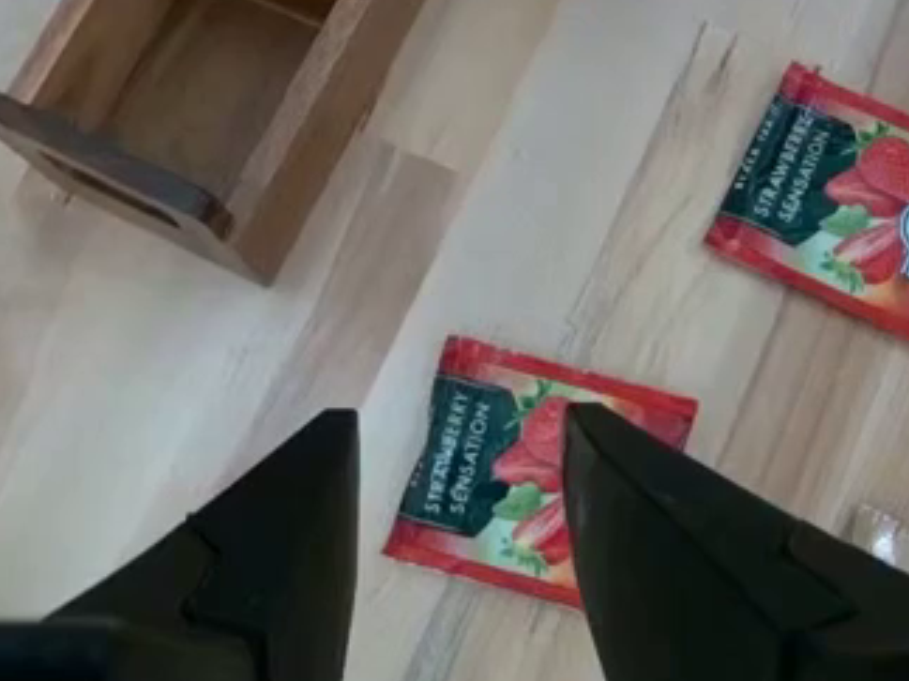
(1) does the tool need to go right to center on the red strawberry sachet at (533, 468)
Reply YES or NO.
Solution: YES
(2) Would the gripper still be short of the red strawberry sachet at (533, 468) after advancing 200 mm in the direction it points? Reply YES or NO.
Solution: NO
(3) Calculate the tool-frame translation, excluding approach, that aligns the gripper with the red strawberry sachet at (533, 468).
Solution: right: 32 mm, then down: 78 mm
